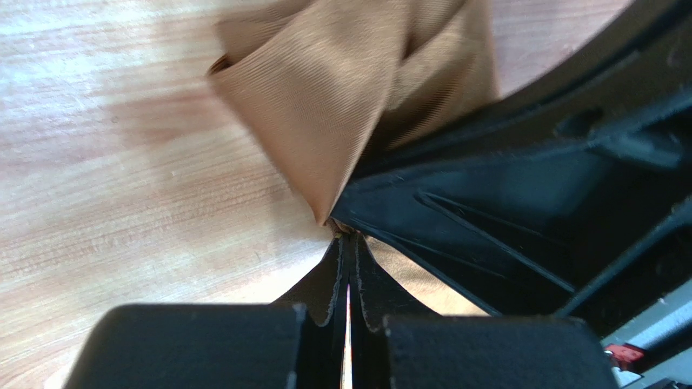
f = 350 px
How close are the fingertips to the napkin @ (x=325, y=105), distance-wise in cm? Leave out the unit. 6.4
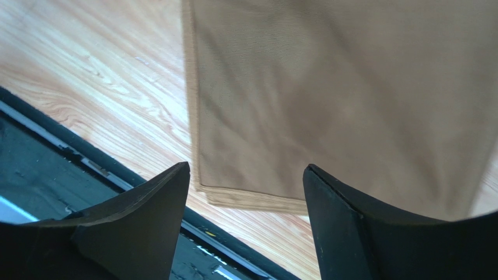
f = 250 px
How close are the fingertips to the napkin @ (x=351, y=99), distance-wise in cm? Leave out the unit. 11.3
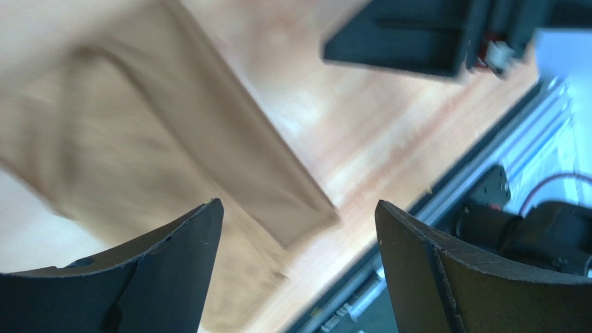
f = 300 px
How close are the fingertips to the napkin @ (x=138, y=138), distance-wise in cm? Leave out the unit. 14.7
